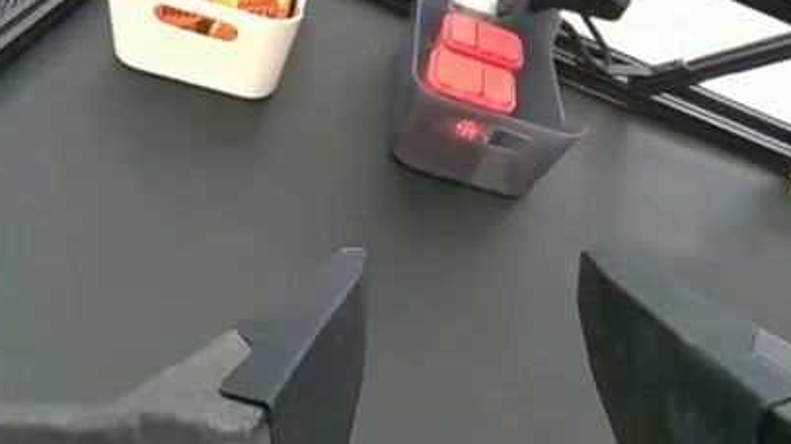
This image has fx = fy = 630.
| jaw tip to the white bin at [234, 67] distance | 39 cm |
